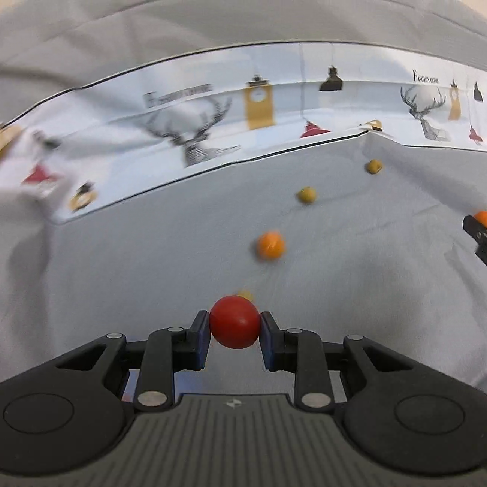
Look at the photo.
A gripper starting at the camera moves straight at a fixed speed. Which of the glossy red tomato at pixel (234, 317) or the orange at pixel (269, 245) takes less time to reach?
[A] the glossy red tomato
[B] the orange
[A] the glossy red tomato
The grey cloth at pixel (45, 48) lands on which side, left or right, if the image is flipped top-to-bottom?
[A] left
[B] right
[A] left
